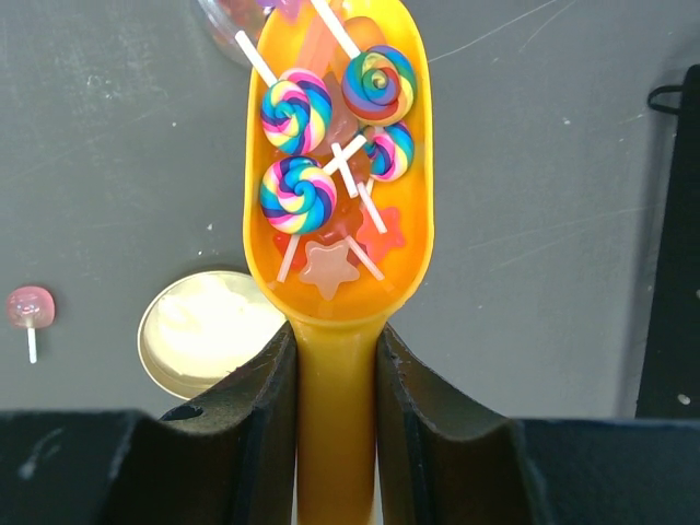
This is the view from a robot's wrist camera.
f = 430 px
Which has the larger distance to the camera, the bowl @ 208,333 or point 317,58? The bowl @ 208,333
Which has the larger distance to the camera, the yellow scoop @ 337,383 or the table @ 90,312? The table
Which has the larger distance to the camera, point 678,106 or point 294,329? Point 678,106
Which has the larger distance to the camera, point 21,232 or point 381,107? Point 21,232
If I'm looking through this camera, how far away is point 300,298? ~126 mm
Say whether point 301,319 is located less than 290 mm from the camera that shot this. Yes
